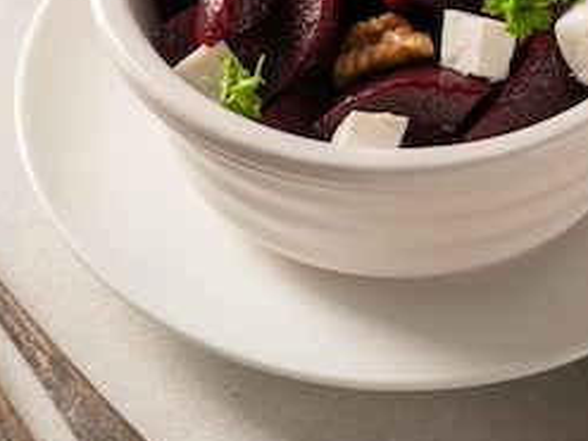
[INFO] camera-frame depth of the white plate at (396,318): 69 cm
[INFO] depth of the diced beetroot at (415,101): 67 cm
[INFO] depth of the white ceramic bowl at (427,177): 65 cm
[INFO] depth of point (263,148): 65 cm
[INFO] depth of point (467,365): 68 cm
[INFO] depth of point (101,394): 70 cm
